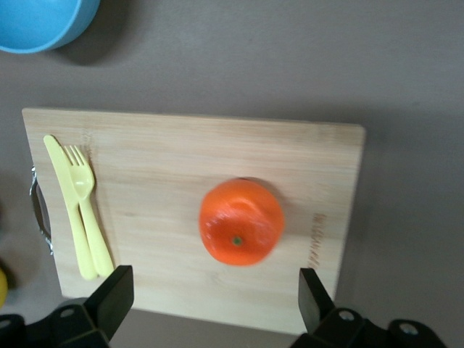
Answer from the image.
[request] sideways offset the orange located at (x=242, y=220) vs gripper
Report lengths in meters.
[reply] 0.017 to the right
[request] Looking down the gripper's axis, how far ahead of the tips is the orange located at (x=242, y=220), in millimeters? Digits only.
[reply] 63
